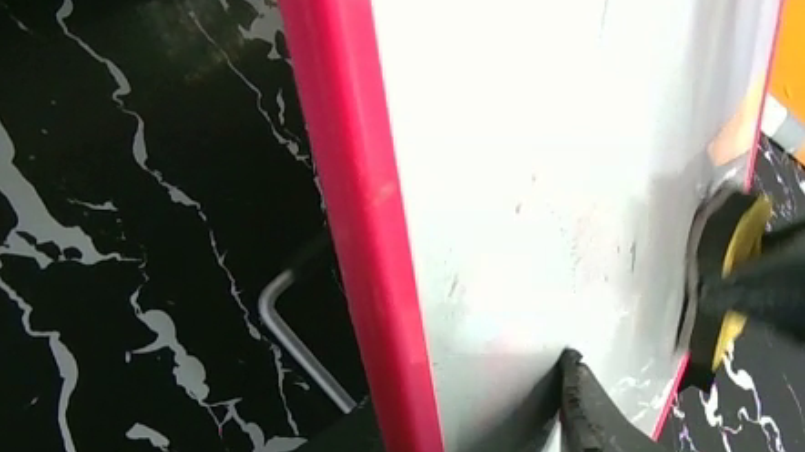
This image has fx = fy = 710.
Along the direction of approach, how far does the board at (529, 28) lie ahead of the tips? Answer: Around 0.8 cm
